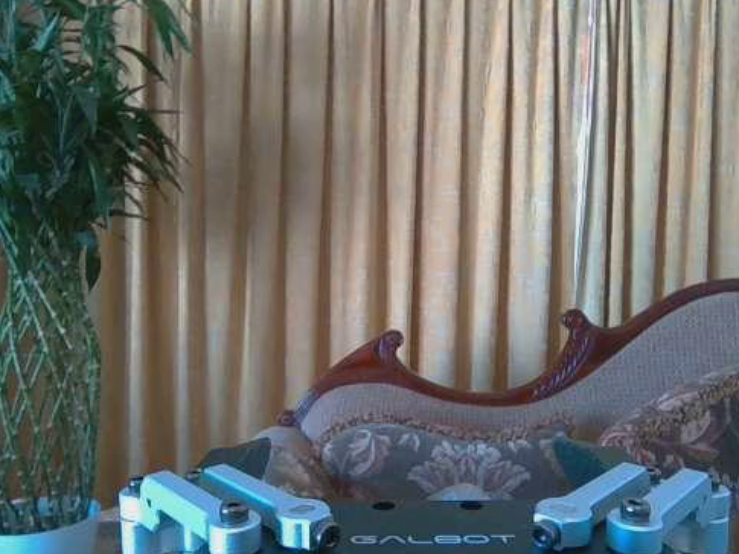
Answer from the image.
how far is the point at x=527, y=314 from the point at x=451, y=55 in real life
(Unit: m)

Just about 1.05 m.

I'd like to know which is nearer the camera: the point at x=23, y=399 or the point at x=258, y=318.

The point at x=23, y=399 is in front.

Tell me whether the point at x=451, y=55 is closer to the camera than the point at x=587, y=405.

No

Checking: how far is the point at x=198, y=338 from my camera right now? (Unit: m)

The point at x=198, y=338 sits about 2.42 m away.

